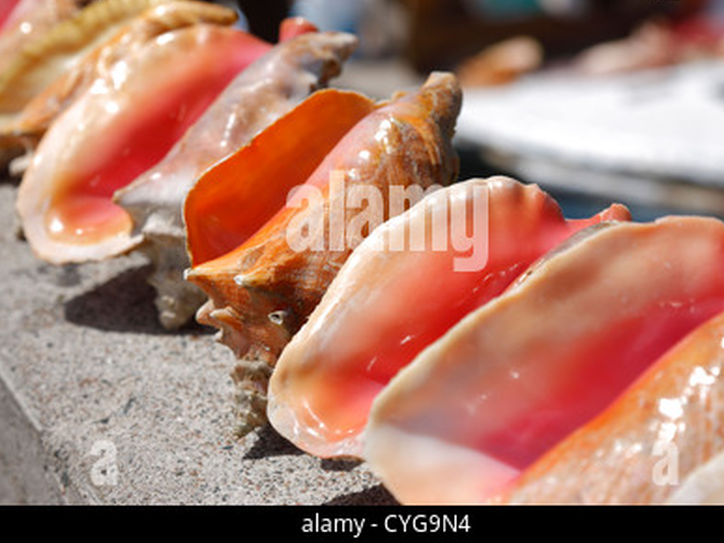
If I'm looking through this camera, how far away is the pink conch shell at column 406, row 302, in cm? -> roughly 71.8 centimetres
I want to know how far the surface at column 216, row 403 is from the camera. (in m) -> roughly 0.847 metres
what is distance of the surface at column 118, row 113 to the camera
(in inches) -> roughly 36.3 inches
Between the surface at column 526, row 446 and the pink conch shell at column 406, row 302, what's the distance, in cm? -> roughly 9.4 centimetres
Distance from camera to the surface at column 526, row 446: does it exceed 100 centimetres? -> no
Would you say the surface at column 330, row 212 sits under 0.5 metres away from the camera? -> no
